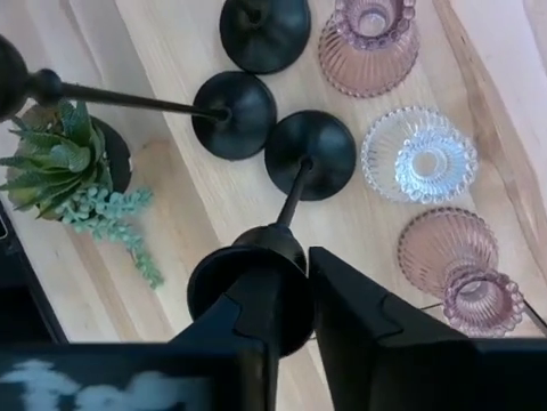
Cam view up-or-down from the gripper's centerline for the black thin-stemmed holder at pixel (263, 24): up
left/right shift for the black thin-stemmed holder at pixel (263, 24): 1 cm left
the stem at pixel (307, 164) L/R of the gripper: right
the stem at pixel (307, 164) forward distance from tips along the approach axis: 16 cm
